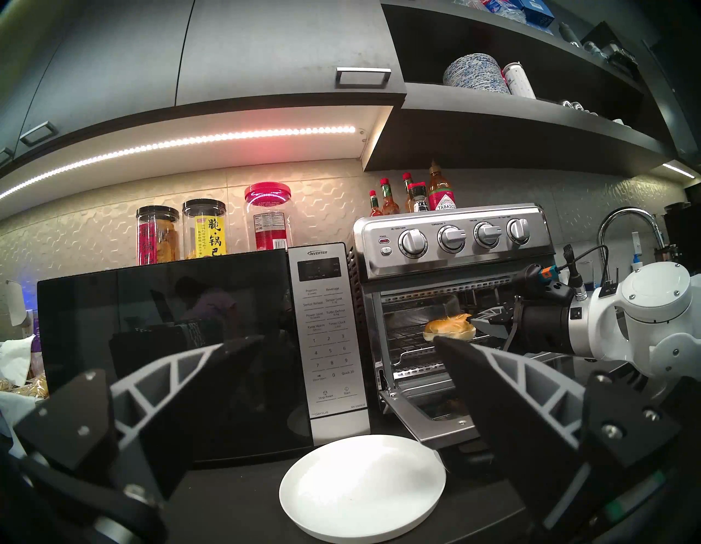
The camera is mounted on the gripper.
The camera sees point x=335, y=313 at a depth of 38.7 centimeters.
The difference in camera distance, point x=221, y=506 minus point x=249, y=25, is -23.0 centimeters.
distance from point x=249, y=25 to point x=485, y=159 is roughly 77.8 centimeters
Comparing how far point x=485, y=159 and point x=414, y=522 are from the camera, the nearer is point x=414, y=522.
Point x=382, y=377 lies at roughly 41.9 centimeters from the camera.
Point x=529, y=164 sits 90.1 centimeters from the camera.
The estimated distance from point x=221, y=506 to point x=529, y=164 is 123.5 centimeters.
